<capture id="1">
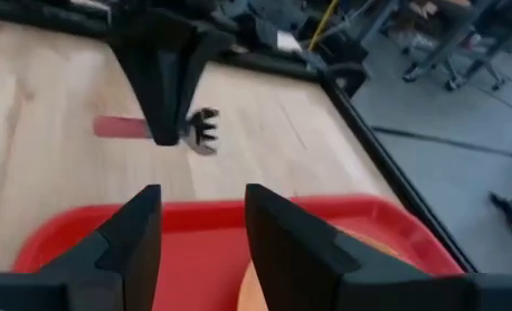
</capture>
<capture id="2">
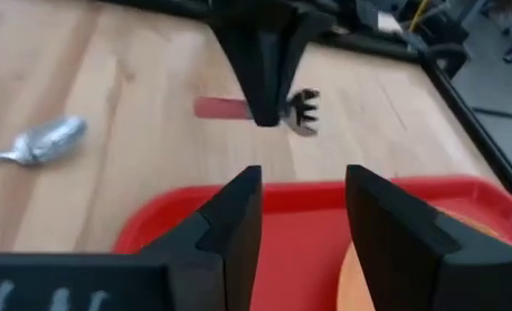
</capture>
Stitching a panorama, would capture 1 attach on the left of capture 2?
no
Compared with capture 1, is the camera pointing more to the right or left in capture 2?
left
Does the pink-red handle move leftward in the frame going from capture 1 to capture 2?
no
